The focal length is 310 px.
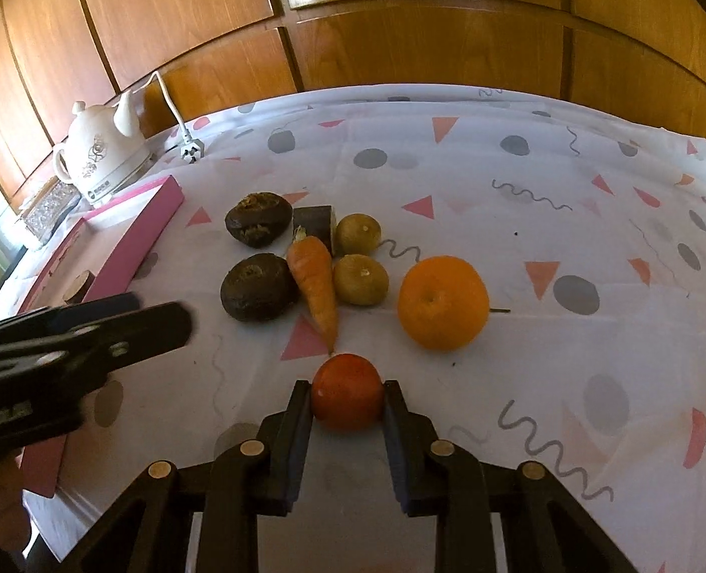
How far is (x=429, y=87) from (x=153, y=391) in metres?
0.433

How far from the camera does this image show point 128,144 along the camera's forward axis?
36.0 centimetres

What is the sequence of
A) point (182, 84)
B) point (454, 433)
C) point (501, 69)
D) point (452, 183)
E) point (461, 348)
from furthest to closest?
point (182, 84) > point (501, 69) > point (452, 183) > point (461, 348) > point (454, 433)

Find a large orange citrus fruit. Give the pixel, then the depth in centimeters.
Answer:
[443,301], 11.8 centimeters

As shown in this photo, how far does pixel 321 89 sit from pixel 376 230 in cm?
34.0

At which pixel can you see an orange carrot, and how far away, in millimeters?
(315,286), 146 millimeters

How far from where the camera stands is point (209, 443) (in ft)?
0.378

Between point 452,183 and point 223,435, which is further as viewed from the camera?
point 452,183

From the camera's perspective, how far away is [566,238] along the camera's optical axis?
0.169 meters

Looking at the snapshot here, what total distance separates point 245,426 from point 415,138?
0.268 metres

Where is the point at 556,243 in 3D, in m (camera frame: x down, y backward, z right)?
(-0.030, -0.168, 0.132)

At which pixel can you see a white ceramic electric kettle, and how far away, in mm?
(102, 156), 327 mm

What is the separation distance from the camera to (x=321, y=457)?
10.9 centimetres

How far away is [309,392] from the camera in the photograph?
109 millimetres

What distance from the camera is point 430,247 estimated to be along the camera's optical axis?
18.1 centimetres

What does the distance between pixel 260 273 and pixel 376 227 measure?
2.74 inches

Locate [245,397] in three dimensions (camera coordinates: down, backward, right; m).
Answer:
(0.051, -0.130, -0.050)

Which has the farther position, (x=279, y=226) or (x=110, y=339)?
(x=279, y=226)

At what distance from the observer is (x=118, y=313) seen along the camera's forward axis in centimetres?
13.2

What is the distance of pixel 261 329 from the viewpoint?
0.156 m
